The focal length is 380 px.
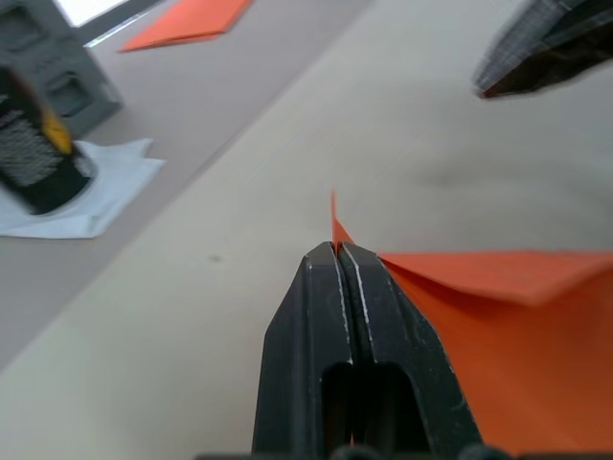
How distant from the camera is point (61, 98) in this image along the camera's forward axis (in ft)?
0.940

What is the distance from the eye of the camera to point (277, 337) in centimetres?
6.6

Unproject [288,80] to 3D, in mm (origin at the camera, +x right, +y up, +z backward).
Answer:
(-14, 114, -288)

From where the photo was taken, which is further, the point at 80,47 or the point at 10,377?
the point at 80,47

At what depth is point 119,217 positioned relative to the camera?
0.229 meters

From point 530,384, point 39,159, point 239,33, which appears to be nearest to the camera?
point 530,384

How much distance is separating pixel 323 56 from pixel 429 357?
28.8 centimetres

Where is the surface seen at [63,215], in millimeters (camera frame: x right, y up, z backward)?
(-160, 9, -246)

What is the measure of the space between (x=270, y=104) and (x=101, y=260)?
6.01 inches

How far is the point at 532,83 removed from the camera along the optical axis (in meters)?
0.133

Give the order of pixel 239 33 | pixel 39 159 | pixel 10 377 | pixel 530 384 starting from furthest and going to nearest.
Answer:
pixel 239 33
pixel 39 159
pixel 10 377
pixel 530 384

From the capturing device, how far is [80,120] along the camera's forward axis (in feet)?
1.011

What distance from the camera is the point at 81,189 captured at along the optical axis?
25.8 centimetres

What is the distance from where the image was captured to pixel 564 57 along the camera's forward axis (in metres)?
0.122

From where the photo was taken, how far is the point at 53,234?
239 millimetres

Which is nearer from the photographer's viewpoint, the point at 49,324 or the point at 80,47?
the point at 49,324

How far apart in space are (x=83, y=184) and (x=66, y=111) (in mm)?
78

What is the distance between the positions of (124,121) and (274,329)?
0.331 meters

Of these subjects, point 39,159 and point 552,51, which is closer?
point 552,51

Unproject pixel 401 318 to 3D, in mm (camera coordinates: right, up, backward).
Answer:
(17, -16, -66)

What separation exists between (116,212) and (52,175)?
0.180 feet

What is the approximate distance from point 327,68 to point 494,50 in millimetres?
167

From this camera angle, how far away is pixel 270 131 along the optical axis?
24.7cm
